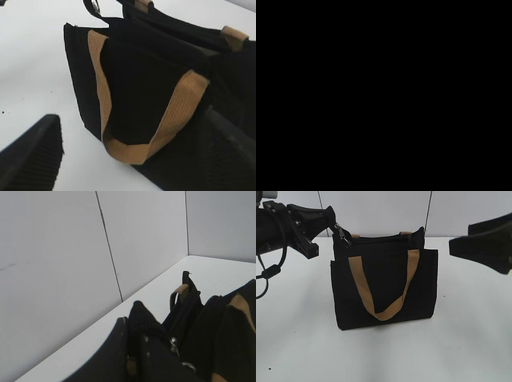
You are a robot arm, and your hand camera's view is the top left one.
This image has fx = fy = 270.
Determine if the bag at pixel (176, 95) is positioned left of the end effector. No.
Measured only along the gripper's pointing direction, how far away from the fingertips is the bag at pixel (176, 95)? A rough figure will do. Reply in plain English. Around 13 centimetres to go.
